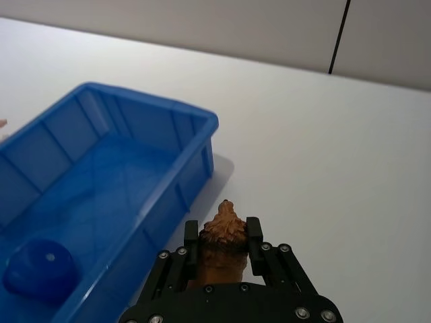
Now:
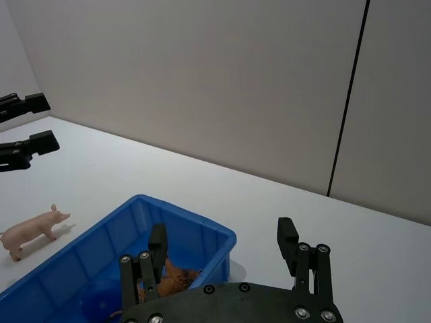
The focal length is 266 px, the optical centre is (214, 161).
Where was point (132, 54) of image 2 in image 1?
out of view
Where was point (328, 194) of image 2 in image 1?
[330, 71]
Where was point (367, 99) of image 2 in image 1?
out of view
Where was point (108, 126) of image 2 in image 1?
[48, 16]
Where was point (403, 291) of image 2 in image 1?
[420, 169]
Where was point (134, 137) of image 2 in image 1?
[84, 27]
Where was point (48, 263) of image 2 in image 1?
out of view
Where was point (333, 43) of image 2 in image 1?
out of view
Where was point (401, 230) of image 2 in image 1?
[417, 104]
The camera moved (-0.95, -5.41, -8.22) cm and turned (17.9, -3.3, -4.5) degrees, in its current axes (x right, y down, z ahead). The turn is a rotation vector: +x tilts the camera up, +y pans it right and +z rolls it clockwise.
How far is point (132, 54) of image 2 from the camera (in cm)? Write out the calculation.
Same point in image 1: out of view, so can't triangulate
Depth by eye ≈ 60.6 cm
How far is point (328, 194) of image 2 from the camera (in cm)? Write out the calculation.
Same point in image 1: (330, 71)
Lens distortion: small
Corrected for the turn = (330, 71) rotated by (-17.9, 3.3, 4.5) degrees = (346, 166)
Disparity in y = 166 - 194 = -28 px
Pixels from centre = 166 - 161 = 5 px
Depth = (focal length × move down - pixels from centre × move ahead) / disparity = (266 × (-5.41) - 5 × (-8.22)) / (-28) = (-1439.06 - (-41.1)) / (-28) = -1397.96 / (-28) = 49.9 cm
